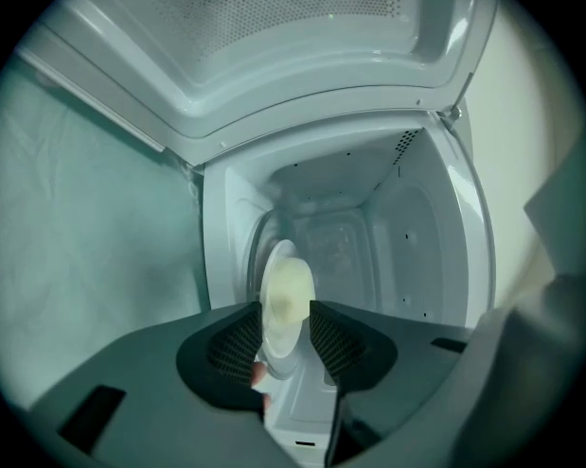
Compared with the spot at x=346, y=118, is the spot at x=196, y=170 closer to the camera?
No
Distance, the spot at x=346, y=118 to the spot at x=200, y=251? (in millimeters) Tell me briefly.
They're about 176 millimeters apart.
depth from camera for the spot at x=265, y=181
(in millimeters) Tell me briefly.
Somewhere near 153 millimeters.
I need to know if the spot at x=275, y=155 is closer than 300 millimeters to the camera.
Yes
